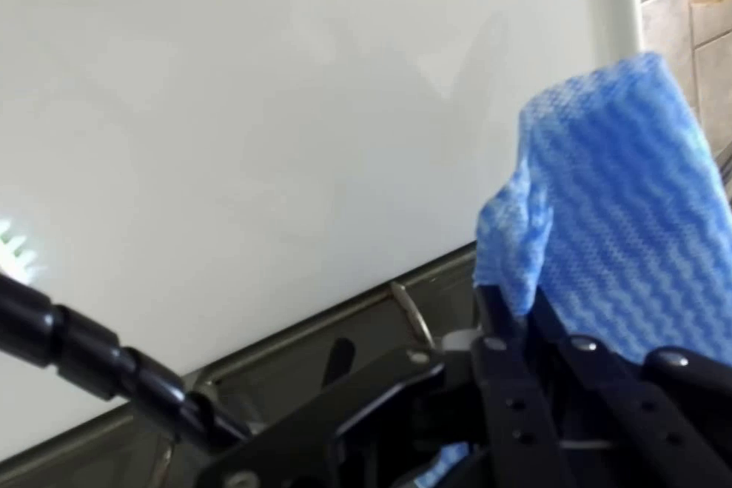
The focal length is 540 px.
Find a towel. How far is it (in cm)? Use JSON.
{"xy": [628, 217], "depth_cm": 15.0}
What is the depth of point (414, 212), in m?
0.26
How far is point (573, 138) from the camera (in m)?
0.14
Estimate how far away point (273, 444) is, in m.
0.09
